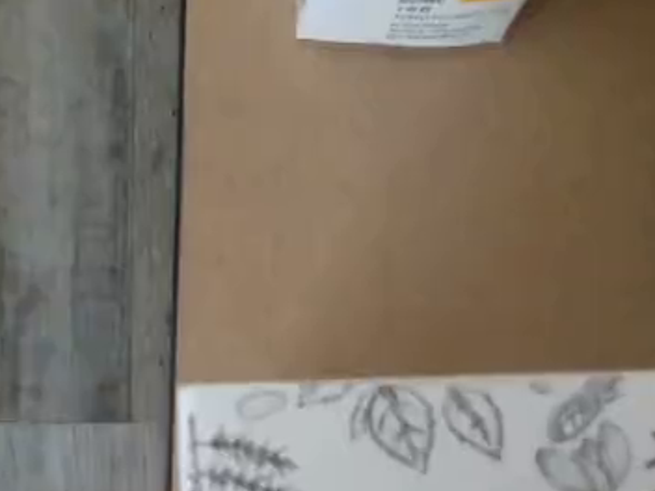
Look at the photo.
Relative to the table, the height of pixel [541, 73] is 0.000 metres.
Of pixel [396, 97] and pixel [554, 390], pixel [396, 97] is lower.
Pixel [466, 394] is 0.183 metres above the table.
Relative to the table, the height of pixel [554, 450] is 0.184 metres.
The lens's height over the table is 0.301 metres.
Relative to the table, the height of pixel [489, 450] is 0.184 metres.
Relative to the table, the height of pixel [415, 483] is 0.184 metres.
